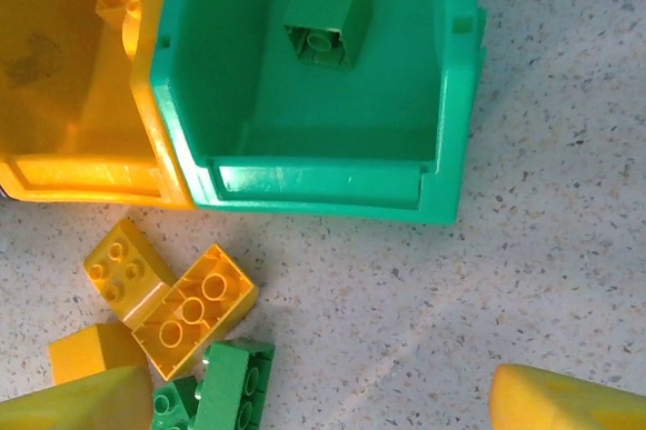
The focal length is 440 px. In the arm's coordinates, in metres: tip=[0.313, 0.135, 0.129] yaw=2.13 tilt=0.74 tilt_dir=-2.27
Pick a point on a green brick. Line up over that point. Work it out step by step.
Green brick: pixel (329, 10)
Spot straight below the gripper: (386, 356)
Error right in the image ~ -0.014 m
Error up in the image ~ 0.159 m
Image right, in the arm's axes = (cos(yaw), sin(yaw)) = (cos(2.13), sin(2.13)) = (-0.531, 0.848)
Image up, in the arm's axes = (-sin(yaw), cos(yaw)) = (-0.848, -0.531)
Move = error right * image right + error up * image up = -0.014 * (-0.531, 0.848) + 0.159 * (-0.848, -0.531) = (-0.127, -0.096) m
Goal = tip + move = (0.313, 0.135) + (-0.127, -0.096) = (0.186, 0.039) m
Distance to move = sqrt((-0.127)**2 + (-0.096)**2) = 0.159 m
Lined up already (within 0.02 m)? 0.159 >= 0.02, so no
